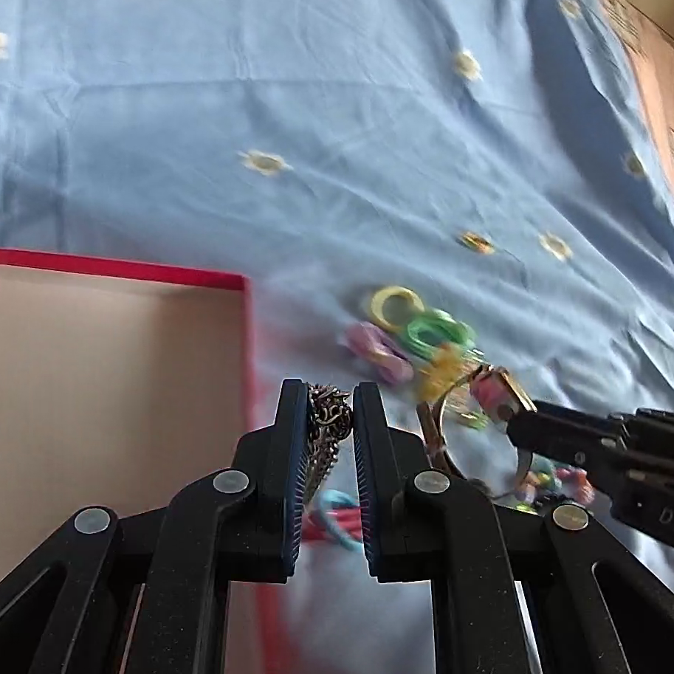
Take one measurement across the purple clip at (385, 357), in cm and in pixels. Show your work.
Physical size ≈ 5.3 cm
Opposite edges: (352, 326), (409, 380)
Size in pixels = √((409 - 352)² + (380 - 326)²) = 79 px
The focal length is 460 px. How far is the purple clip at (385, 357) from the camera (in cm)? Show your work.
Depth = focal length × physical size / size in pixels = 460 × 5.3 / 79 = 30.9 cm
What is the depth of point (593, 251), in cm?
50.3
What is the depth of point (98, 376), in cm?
24.9
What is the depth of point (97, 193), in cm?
35.0
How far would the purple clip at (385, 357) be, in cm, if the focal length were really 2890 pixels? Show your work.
Depth = focal length × physical size / size in pixels = 2890 × 5.3 / 79 = 193.9 cm
